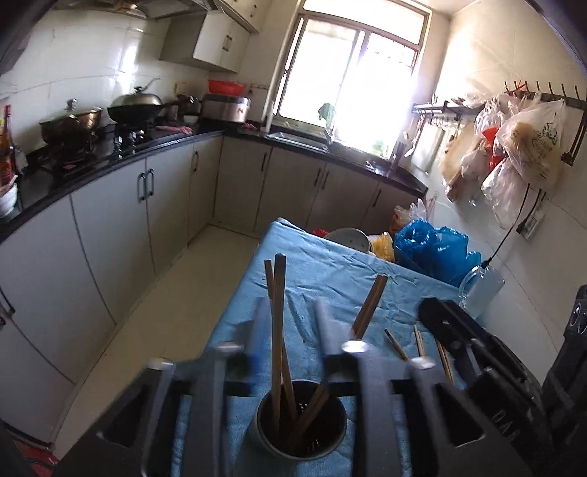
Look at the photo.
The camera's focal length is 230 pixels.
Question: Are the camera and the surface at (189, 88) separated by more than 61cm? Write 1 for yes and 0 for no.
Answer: 1

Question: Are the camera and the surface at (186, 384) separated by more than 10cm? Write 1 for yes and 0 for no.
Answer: 0

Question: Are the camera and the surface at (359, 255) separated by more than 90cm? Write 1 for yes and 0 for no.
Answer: 0

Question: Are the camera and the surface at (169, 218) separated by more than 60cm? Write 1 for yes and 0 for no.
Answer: 1

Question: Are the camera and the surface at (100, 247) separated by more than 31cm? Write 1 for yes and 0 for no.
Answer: 1

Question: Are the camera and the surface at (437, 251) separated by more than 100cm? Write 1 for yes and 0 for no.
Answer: 0

